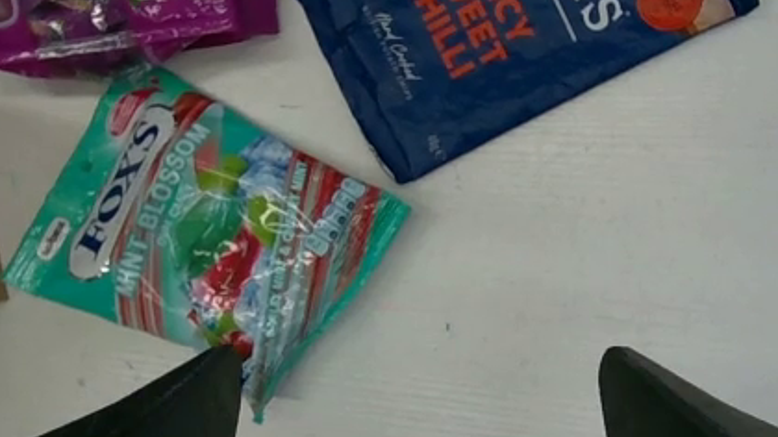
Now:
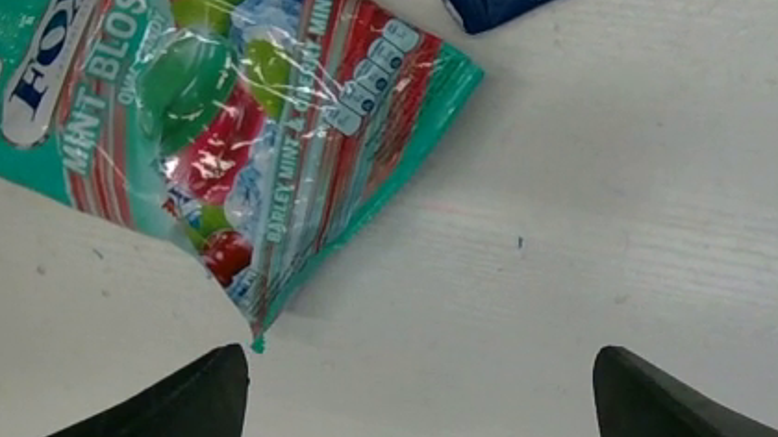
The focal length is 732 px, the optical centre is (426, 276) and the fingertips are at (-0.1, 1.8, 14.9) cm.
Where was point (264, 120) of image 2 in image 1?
[262, 249]
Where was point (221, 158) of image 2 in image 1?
[231, 278]
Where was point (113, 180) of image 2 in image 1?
[152, 300]
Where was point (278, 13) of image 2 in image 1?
[270, 178]
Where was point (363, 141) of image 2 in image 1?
[331, 260]
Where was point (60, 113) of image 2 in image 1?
[116, 253]
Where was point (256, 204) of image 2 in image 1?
[256, 309]
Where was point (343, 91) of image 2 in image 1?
[316, 226]
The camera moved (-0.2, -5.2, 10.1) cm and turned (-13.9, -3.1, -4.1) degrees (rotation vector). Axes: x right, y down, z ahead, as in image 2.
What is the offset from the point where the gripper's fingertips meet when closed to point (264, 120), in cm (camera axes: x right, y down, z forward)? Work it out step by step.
Match in image 1: (262, 249)
Lens distortion: small
Corrected for the turn = (262, 249) rotated by (13.9, 3.1, 4.1) degrees = (306, 56)
Shift in y = 56 − 120 = -64 px
Pixels from centre = 56 − 276 = -220 px
Depth = (focal length × move down − pixels from centre × move ahead) / shift = (732 × (-5.2) − (-220) × 10.1) / (-64) = (-3806.4 − (-2222)) / (-64) = -1584.4 / (-64) = 24.8 cm
Right of the camera = (x − centre x) × depth / focal length = (264 − 426) × 24.8 / 732 = -5.5 cm
Down from the camera = (y − centre y) × depth / focal length = (120 − 276) × 24.8 / 732 = -5.3 cm
Offset = (right, down, depth) − fingertips = (-5.5, -5.3, 24.8) − (-0.1, 1.8, 14.9) = (-5.4, -7.1, 9.9) cm
Between the fingers? no
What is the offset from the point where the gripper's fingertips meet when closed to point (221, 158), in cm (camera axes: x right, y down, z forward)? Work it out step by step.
Match in image 1: (231, 278)
Lens distortion: small
Corrected for the turn = (231, 278) rotated by (13.9, 3.1, 4.1) degrees = (274, 85)
Shift in y = 85 − 158 = -73 px
Pixels from centre = 85 − 276 = -191 px
Depth = (focal length × move down − pixels from centre × move ahead) / shift = (732 × (-5.2) − (-191) × 10.1) / (-73) = (-3806.4 − (-1929.1)) / (-73) = -1877.3 / (-73) = 25.7 cm
Right of the camera = (x − centre x) × depth / focal length = (221 − 426) × 25.7 / 732 = -7.2 cm
Down from the camera = (y − centre y) × depth / focal length = (158 − 276) × 25.7 / 732 = -4.1 cm
Offset = (right, down, depth) − fingertips = (-7.2, -4.1, 25.7) − (-0.1, 1.8, 14.9) = (-7.1, -5.9, 10.8) cm
Between the fingers? no
